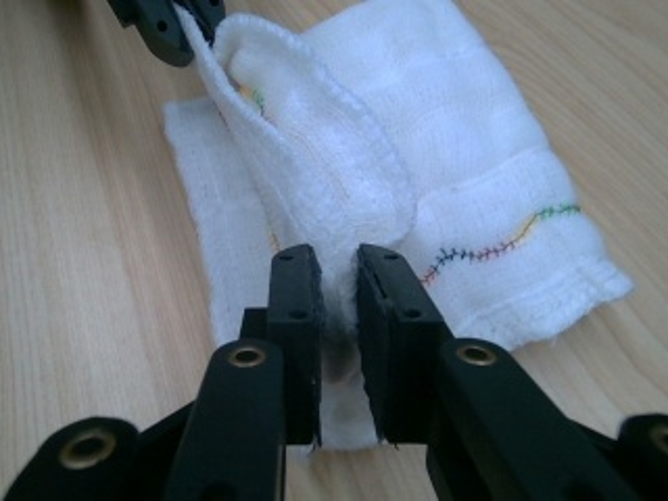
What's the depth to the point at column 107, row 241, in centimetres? 15.6 cm
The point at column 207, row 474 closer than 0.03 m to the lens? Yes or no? no
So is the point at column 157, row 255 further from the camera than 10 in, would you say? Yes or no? no
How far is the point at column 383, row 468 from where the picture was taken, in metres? 0.131 m
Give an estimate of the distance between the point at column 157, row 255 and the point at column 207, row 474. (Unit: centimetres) 12.2 cm
